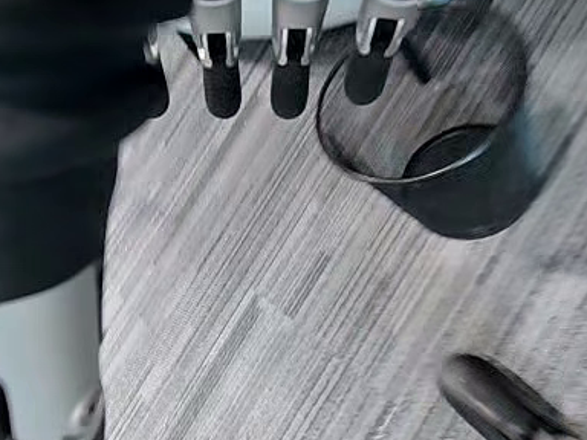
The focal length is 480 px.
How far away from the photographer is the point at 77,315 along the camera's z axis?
6.3cm

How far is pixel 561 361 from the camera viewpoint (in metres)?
0.60

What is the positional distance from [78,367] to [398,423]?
2.095 ft

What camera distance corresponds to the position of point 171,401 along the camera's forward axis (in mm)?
803

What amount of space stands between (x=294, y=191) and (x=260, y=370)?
0.963 feet

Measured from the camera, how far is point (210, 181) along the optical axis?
93.7 centimetres

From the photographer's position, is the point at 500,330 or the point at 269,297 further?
the point at 269,297

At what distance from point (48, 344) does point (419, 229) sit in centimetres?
68.2

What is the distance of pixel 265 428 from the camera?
2.342ft

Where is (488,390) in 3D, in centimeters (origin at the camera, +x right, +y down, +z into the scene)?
(21.1, 19.0, 60.0)

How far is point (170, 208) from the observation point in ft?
3.17

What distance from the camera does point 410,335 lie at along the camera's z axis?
2.207ft

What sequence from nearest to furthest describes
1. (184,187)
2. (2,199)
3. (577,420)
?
(2,199) → (577,420) → (184,187)

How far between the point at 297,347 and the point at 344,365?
75 millimetres

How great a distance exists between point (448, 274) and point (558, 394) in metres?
0.17

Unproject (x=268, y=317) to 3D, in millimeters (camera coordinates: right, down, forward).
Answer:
(-41, 154, 773)

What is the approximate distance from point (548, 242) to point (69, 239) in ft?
2.20

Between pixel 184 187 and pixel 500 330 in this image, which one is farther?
pixel 184 187

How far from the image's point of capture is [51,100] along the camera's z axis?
4.7 cm

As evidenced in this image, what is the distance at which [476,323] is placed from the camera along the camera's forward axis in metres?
0.65

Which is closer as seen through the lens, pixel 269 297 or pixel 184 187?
pixel 269 297

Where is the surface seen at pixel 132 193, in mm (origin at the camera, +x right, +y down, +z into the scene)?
(-362, -59, 1046)

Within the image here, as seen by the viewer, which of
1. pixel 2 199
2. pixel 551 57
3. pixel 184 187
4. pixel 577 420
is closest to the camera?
pixel 2 199
